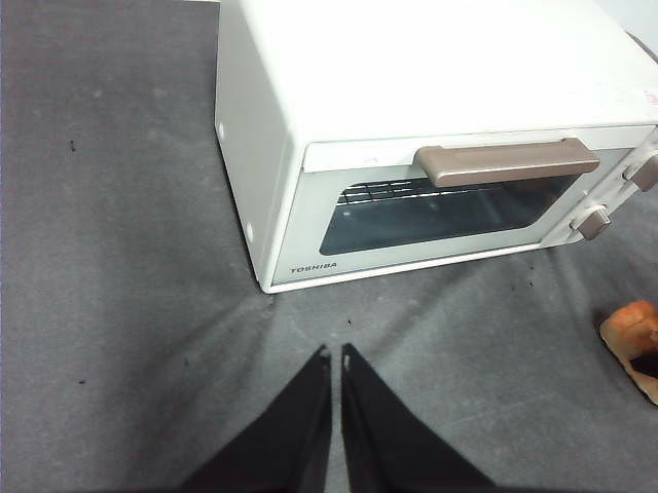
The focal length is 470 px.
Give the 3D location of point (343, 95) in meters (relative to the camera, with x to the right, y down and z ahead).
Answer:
(0.004, -0.091, 0.278)

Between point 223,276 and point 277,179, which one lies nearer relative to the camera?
point 277,179

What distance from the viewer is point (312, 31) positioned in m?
0.308

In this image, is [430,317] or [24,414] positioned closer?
[24,414]

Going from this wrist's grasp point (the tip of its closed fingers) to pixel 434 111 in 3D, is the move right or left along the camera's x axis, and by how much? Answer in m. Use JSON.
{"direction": "right", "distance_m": 0.060}

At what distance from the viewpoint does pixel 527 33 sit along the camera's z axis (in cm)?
38.2

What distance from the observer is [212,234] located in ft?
1.471

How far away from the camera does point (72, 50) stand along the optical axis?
553 millimetres

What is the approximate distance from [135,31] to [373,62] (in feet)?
1.441

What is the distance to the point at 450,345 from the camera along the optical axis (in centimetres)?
43.9

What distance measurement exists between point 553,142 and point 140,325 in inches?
13.52

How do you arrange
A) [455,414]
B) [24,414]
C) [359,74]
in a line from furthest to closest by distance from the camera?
[455,414] → [24,414] → [359,74]

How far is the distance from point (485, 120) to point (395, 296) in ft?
0.683

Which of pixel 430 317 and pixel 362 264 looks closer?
pixel 362 264

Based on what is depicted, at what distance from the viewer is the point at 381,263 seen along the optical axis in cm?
42.0

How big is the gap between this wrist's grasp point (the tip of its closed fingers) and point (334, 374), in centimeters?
2.2

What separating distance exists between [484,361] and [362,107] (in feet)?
0.913

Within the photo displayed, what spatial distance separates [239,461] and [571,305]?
51.1 cm

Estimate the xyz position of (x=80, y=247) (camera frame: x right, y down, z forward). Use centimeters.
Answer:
(-22.2, 0.0, 40.8)

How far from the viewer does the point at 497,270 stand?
50.9 cm

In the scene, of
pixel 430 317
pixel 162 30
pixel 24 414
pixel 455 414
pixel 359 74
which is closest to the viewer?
pixel 359 74

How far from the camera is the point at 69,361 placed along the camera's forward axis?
0.351m

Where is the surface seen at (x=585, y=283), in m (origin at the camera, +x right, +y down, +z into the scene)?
(0.281, 0.042, 0.530)

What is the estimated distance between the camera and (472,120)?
11.62 inches

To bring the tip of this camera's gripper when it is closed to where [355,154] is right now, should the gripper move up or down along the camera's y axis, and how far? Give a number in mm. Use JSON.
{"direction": "up", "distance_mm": 85}

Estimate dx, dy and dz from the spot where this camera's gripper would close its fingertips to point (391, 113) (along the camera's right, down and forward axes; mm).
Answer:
(32, -110, 156)

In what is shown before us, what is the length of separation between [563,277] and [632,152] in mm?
177
